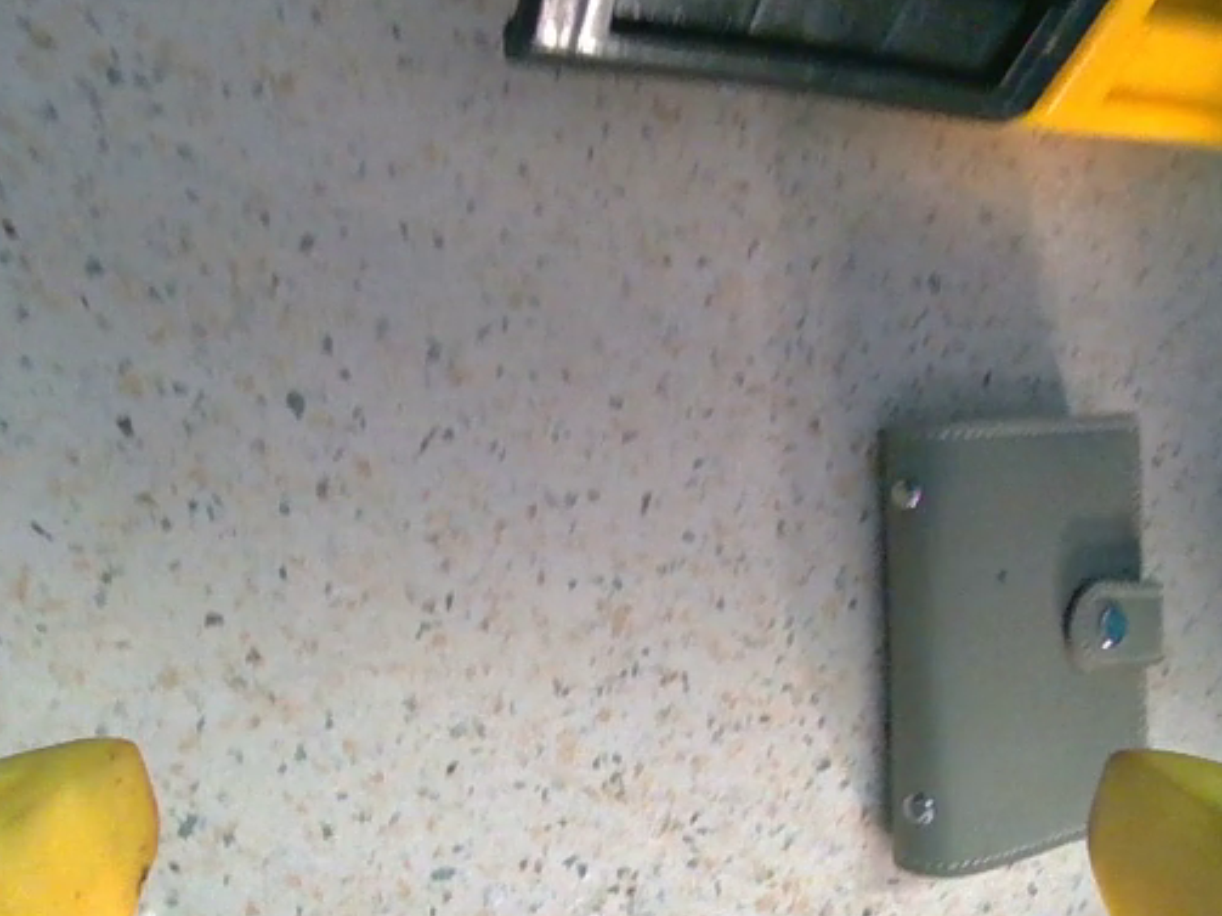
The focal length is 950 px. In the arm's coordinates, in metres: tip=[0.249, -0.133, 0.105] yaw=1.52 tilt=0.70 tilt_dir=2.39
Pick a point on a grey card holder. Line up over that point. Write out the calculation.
Grey card holder: at (1024, 620)
Spot straight below the gripper: (382, 652)
Error right in the image ≈ 0.146 m
Error up in the image ≈ 0.000 m
Image right, in the arm's axes = (cos(yaw), sin(yaw)) = (cos(1.52), sin(1.52)) = (0.051, 0.999)
Image up, in the arm's axes = (-sin(yaw), cos(yaw)) = (-0.999, 0.051)
Move = error right × image right + error up × image up = 0.146 × (0.051, 0.999) + 0.000 × (-0.999, 0.051) = (0.007, 0.146) m
Target = tip + move = (0.249, -0.133) + (0.007, 0.146) = (0.256, 0.013) m
Distance to move = √(0.007² + 0.146²) = 0.146 m
Lined up already (within 0.02 m)? 0.146 ≥ 0.02, so no
